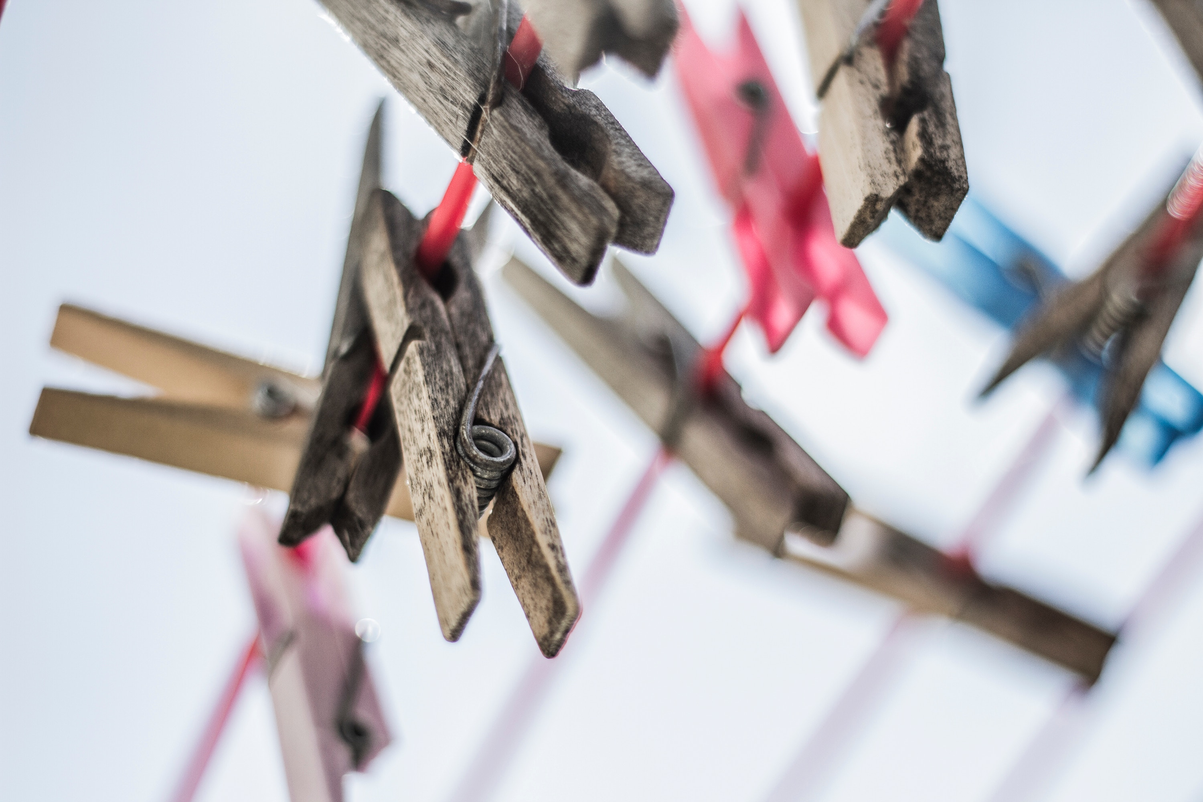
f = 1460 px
The camera sees the metal spring coil at (484, 444) at a depth of 21 cm.
